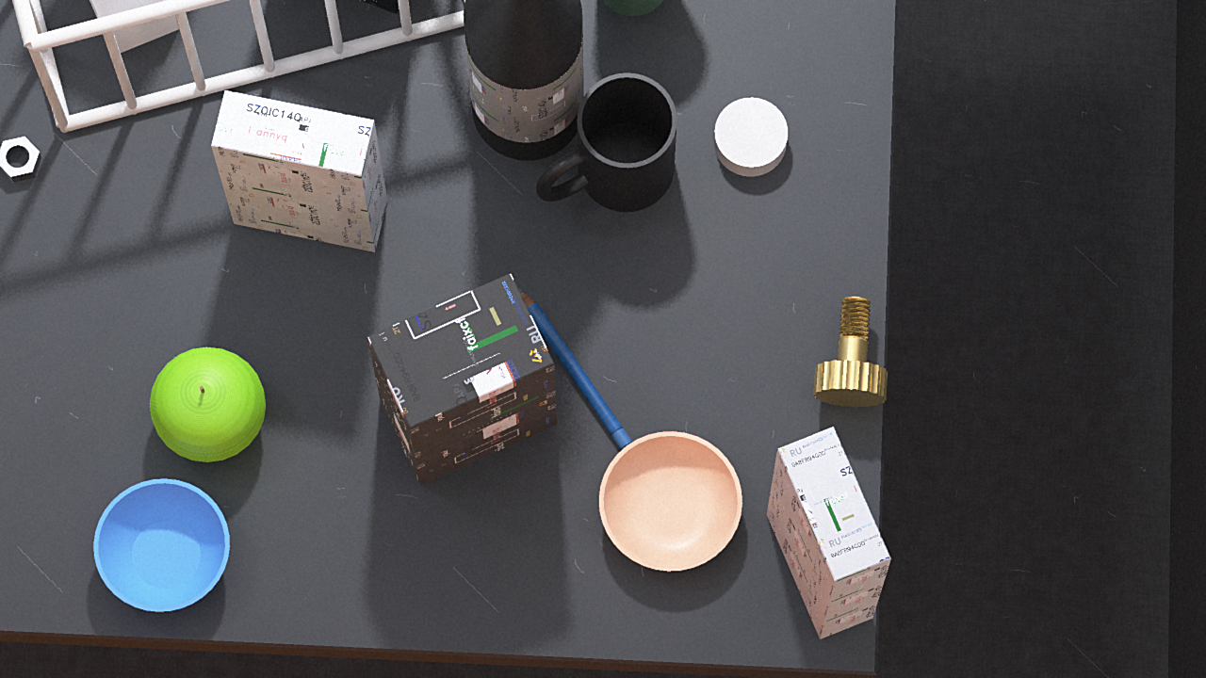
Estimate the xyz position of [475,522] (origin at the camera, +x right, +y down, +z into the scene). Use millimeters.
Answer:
(-84, 121, 2782)

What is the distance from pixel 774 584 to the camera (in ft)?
9.093

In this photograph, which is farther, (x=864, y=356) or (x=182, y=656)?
(x=182, y=656)

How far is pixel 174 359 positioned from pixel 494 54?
0.993ft

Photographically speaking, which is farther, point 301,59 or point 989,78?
point 989,78

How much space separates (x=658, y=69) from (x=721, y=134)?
71 millimetres

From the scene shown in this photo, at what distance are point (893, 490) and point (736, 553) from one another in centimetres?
98.4

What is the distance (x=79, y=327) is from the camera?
2.818 m

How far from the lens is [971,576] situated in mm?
3725

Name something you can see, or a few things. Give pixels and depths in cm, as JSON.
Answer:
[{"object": "bowl", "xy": [670, 501], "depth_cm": 278.2}]

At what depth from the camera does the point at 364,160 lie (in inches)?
105.06

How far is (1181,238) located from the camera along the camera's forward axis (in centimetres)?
375.4

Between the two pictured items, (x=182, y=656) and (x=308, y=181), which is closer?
(x=308, y=181)

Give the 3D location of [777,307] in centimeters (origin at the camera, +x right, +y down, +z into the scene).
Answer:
(11.7, -2.1, 282.1)

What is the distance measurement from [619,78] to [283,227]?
0.825 feet

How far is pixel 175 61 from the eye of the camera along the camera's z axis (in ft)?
9.407

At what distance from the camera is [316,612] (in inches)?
108.91

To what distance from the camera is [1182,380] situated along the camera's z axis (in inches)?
145.43
